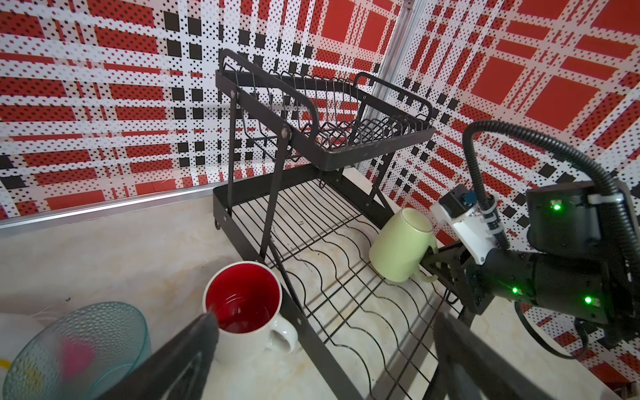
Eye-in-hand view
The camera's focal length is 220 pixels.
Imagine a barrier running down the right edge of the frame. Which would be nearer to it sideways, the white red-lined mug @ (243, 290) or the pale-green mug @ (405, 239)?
the pale-green mug
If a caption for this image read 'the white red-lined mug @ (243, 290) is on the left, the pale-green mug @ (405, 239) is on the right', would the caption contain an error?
no
